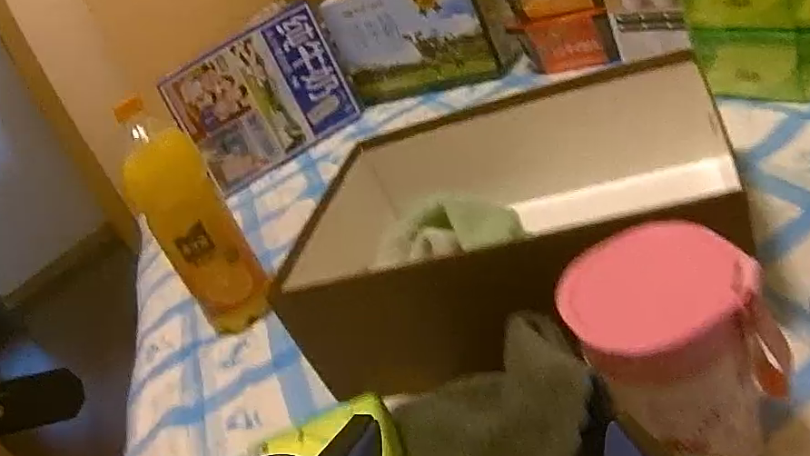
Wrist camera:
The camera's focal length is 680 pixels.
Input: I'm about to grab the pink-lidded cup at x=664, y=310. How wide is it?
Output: About 8.4 cm
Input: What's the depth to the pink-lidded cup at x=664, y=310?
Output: About 30.0 cm
